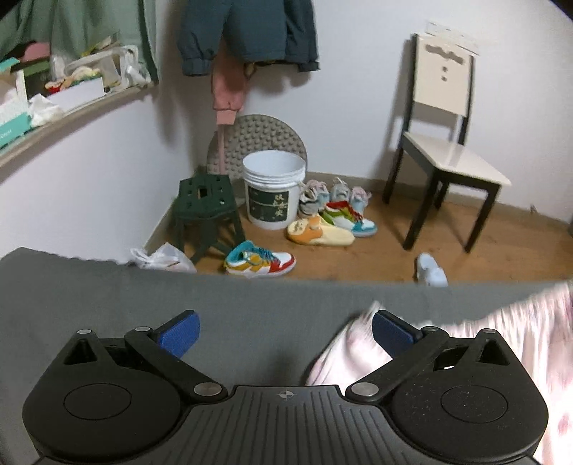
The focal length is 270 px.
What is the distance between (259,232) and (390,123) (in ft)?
2.908

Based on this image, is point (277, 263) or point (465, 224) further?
point (465, 224)

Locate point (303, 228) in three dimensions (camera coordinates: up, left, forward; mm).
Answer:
(109, -76, 1137)

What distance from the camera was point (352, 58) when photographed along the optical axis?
3.543ft

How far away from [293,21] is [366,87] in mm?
512

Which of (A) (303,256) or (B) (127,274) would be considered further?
(A) (303,256)

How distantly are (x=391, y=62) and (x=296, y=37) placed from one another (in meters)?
0.539

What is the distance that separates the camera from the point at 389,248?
1142 mm

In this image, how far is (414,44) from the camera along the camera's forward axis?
0.988m

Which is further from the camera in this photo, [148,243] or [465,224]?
[465,224]

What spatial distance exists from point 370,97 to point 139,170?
110.7cm

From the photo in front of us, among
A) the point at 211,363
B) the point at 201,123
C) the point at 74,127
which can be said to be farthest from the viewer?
the point at 201,123

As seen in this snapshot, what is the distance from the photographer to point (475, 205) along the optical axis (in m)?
1.504

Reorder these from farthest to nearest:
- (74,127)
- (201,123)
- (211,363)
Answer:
(201,123) → (74,127) → (211,363)

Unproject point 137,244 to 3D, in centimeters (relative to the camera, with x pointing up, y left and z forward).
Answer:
(4.1, 53.2, 92.6)

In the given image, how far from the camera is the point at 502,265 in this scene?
1.139m

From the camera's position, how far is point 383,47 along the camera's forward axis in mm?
1036

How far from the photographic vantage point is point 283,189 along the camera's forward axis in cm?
107.9

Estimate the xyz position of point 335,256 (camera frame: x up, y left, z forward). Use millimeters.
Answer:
(-5, -195, 1085)

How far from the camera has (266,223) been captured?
116.9cm

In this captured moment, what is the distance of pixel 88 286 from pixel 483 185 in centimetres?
127.3

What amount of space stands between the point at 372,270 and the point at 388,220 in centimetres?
37.9

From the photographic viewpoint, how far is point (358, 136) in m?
1.328
